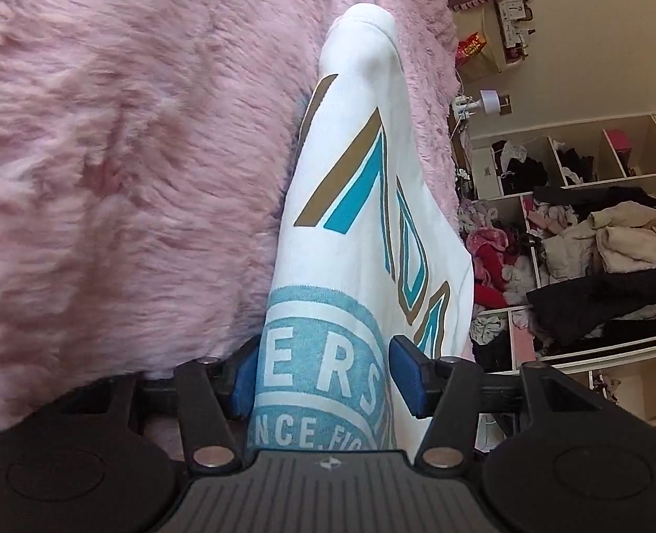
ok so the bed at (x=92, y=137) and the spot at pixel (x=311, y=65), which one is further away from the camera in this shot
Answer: The spot at pixel (x=311, y=65) is further away.
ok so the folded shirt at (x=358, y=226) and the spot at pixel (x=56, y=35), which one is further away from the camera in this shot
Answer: The folded shirt at (x=358, y=226) is further away.
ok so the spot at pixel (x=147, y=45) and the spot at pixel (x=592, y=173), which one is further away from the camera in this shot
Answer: The spot at pixel (x=592, y=173) is further away.
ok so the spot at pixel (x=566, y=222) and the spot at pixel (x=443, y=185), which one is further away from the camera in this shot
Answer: The spot at pixel (x=566, y=222) is further away.
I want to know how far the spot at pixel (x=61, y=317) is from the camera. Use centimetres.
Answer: Roughly 7.0 centimetres.
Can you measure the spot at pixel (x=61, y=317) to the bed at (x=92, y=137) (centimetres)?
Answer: Roughly 4.2 centimetres.
